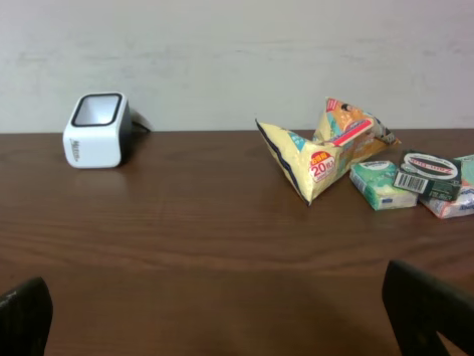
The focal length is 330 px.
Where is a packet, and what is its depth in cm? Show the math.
Pixel: (373, 175)
Edge pixels: (365, 161), (399, 207)
Size in pixels = √((399 − 365)² + (207 − 161)²) = 57 px
Actual size ≈ 7.5 cm
Depth = focal length × actual size / size in pixels = 330 × 7.5 / 57 = 43.4 cm
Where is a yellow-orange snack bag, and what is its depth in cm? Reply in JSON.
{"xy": [352, 136], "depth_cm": 43.1}
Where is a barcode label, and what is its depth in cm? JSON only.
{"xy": [410, 182], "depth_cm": 37.3}
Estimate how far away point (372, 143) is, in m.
0.463
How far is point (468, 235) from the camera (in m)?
0.346
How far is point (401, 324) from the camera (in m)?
0.086
